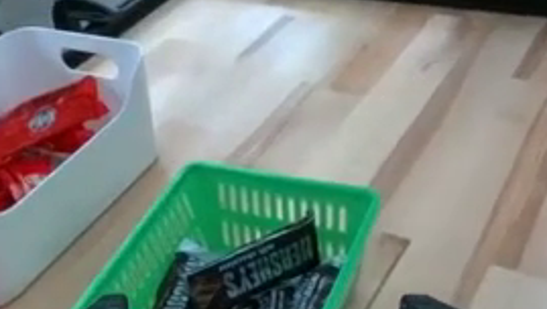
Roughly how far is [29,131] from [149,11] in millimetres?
262

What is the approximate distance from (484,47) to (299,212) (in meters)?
0.265

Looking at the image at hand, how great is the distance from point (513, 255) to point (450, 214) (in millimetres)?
44

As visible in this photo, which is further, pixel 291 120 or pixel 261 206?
pixel 291 120

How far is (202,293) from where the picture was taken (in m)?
0.326

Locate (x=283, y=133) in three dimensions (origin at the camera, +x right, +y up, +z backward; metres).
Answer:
(0.006, 0.015, -0.483)

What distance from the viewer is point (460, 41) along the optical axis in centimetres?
55.4

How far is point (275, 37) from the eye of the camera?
60.3 cm

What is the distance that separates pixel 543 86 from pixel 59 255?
35.3 centimetres

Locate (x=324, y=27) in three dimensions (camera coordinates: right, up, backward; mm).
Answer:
(43, 112, -607)

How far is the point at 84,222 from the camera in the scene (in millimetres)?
416

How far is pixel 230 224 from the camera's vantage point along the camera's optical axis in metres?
0.378

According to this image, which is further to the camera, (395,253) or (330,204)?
(395,253)

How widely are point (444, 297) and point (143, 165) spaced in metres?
0.224

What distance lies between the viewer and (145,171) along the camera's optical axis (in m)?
0.465

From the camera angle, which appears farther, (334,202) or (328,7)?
(328,7)

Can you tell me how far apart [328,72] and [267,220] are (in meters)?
0.211

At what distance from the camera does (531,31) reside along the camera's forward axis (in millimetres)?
550

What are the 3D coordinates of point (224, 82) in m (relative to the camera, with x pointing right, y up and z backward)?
(-0.042, 0.059, -0.551)

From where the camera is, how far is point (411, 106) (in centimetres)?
48.9

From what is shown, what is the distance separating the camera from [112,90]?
47.7 cm

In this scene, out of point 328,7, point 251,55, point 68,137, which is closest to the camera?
point 68,137

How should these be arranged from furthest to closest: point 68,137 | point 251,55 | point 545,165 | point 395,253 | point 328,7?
point 328,7 → point 251,55 → point 68,137 → point 545,165 → point 395,253
